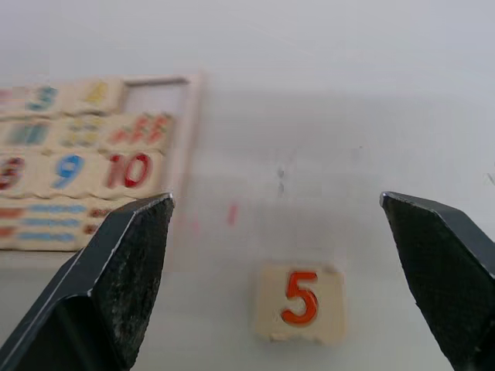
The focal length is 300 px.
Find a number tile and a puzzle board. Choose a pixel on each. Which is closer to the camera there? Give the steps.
Number tile: pixel (299, 299), depth ~ 12.1 cm
Puzzle board: pixel (83, 151), depth ~ 16.8 cm
Depths: 12.1 < 16.8
Answer: number tile
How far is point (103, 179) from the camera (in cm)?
15.8
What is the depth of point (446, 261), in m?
0.069
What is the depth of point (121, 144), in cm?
16.7
